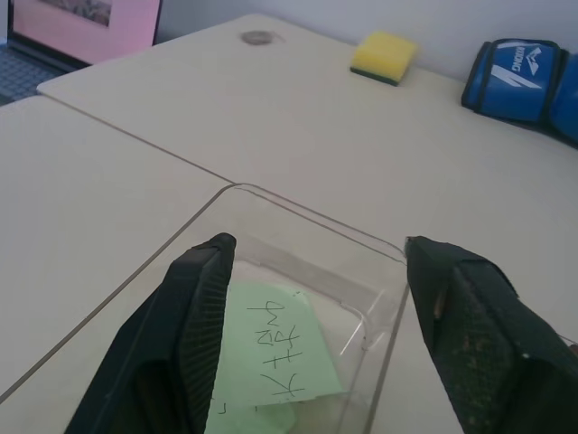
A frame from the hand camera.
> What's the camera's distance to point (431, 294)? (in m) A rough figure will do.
About 0.08 m
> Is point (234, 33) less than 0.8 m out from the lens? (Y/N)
Y
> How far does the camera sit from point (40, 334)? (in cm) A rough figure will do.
About 18 cm
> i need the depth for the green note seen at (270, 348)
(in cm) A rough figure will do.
About 20 cm
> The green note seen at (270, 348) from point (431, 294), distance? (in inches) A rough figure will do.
About 5 in
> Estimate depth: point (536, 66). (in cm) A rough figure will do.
About 46 cm
